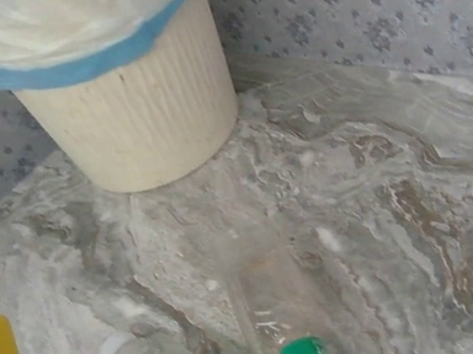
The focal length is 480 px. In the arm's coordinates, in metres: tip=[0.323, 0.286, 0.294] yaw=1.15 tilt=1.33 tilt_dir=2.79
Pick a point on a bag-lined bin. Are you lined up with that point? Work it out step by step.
Bag-lined bin: pixel (136, 103)
Where the gripper would land if it went straight down: below the image
Error right in the image ≈ -0.154 m
Error up in the image ≈ 0.347 m
Image right, in the arm's axes = (cos(yaw), sin(yaw)) = (cos(1.15), sin(1.15)) = (0.408, 0.913)
Image up, in the arm's axes = (-sin(yaw), cos(yaw)) = (-0.913, 0.408)
Move = error right · image right + error up · image up = -0.154 · (0.408, 0.913) + 0.347 · (-0.913, 0.408) = (-0.380, 0.001) m
New position = tip + move = (0.323, 0.286) + (-0.380, 0.001) = (-0.057, 0.287) m
Length of the move = √((-0.380)² + 0.001²) = 0.380 m
Lined up (within 0.02 m)? 0.380 ≥ 0.02, so no
